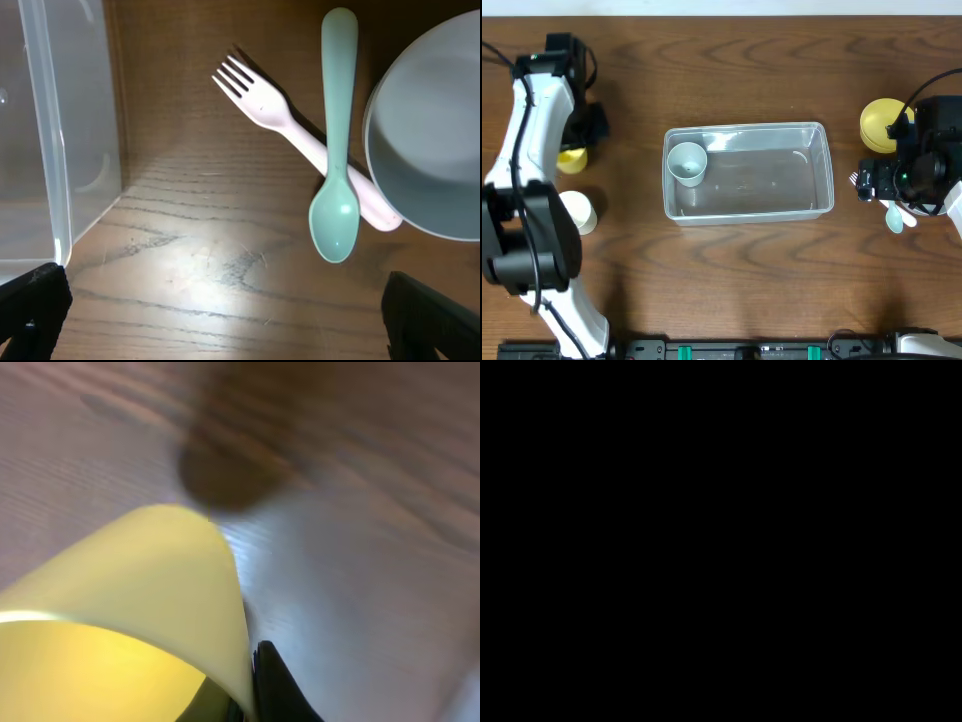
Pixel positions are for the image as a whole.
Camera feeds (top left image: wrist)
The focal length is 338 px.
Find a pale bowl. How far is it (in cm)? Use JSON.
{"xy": [467, 126], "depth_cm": 21.5}
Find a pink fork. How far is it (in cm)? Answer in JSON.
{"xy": [286, 122], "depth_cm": 22.3}
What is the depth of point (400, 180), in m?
0.22
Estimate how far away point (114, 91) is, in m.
0.24
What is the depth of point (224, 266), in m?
0.26
